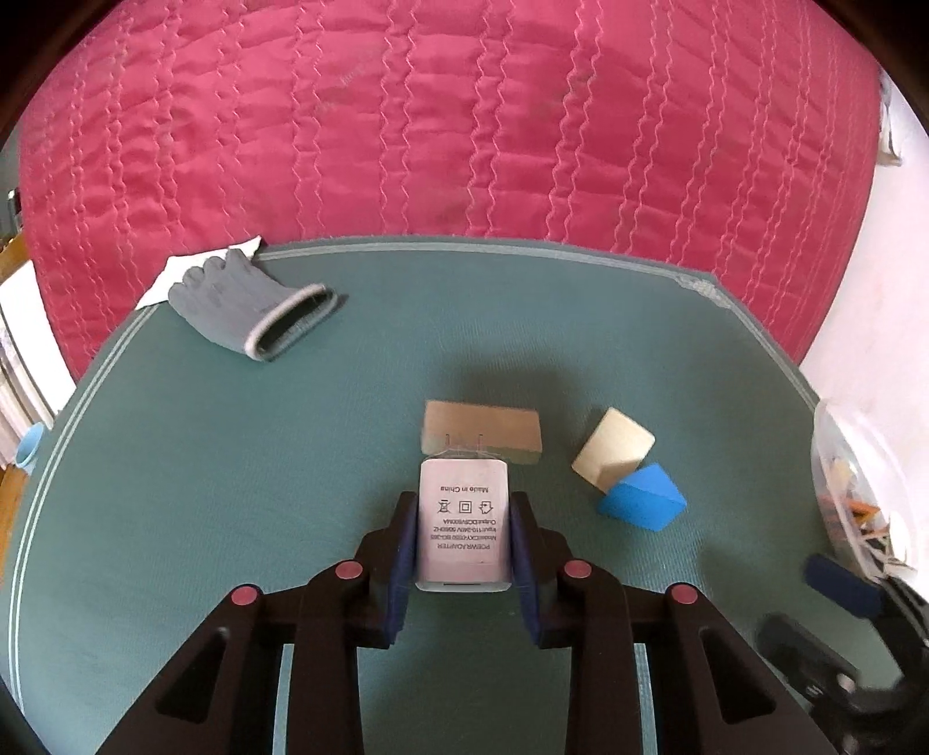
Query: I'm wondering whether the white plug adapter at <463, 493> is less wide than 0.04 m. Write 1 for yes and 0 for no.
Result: 1
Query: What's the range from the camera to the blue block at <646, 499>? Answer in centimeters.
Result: The blue block at <646, 499> sits about 14.7 cm away.
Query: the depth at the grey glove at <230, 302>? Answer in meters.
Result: Estimated at 0.240 m.
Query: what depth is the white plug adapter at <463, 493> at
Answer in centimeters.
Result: 11.2 cm.
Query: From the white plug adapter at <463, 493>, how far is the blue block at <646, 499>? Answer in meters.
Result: They're about 0.093 m apart.
